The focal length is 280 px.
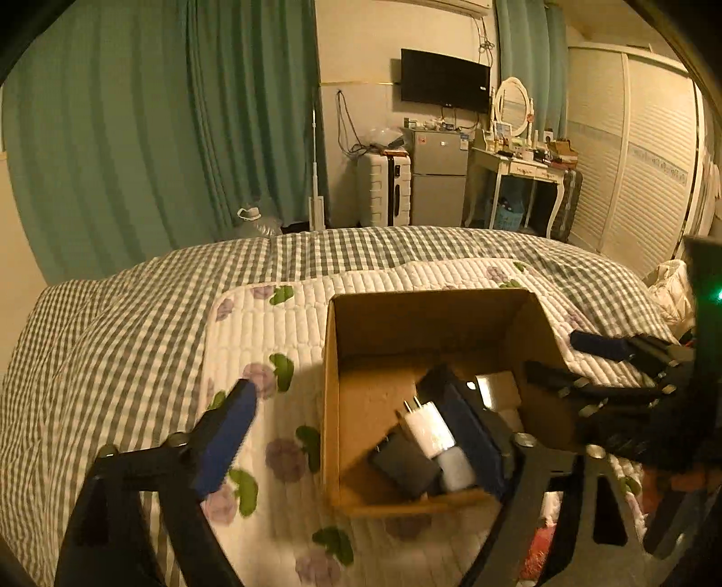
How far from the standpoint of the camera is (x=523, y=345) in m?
0.263

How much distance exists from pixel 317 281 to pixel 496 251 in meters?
0.345

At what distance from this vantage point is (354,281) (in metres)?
0.410

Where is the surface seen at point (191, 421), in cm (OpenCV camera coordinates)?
(-16.0, 11.3, 23.1)

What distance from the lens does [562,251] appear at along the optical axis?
1.446 feet

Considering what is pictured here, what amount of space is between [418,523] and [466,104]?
90.84 inches

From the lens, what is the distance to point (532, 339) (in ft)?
0.810

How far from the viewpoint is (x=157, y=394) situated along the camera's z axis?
0.741 feet

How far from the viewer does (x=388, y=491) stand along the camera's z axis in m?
0.223

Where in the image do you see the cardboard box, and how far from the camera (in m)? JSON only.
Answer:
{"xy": [348, 383], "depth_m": 0.307}

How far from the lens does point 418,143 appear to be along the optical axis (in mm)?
1432

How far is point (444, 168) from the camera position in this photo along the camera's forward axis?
1559mm

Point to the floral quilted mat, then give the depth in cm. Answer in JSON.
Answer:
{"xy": [252, 325], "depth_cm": 34.7}

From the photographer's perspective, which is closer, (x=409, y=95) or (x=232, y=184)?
(x=409, y=95)

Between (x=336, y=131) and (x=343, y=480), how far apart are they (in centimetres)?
200.5

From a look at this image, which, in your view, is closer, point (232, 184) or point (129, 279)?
point (129, 279)

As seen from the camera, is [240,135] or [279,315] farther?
[240,135]

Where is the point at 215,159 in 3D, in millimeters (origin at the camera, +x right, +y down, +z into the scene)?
(-981, -1084, 1637)

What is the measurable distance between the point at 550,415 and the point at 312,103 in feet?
6.924
